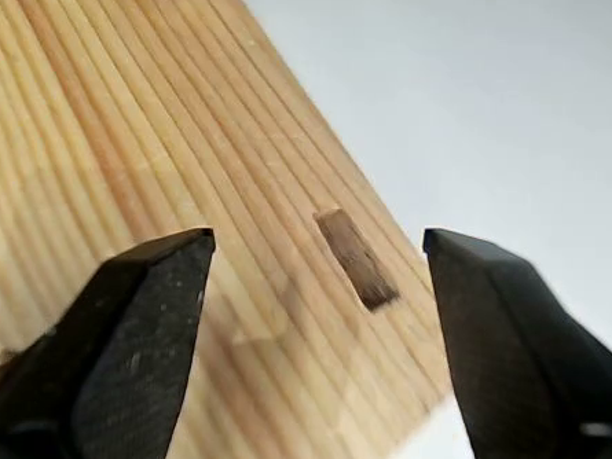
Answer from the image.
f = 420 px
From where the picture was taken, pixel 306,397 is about 5.1 inches away.
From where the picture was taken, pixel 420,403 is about 5.6 inches away.
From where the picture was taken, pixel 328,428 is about 5.1 inches away.
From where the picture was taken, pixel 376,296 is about 6.1 inches away.
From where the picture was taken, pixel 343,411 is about 5.2 inches away.
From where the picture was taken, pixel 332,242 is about 6.2 inches away.
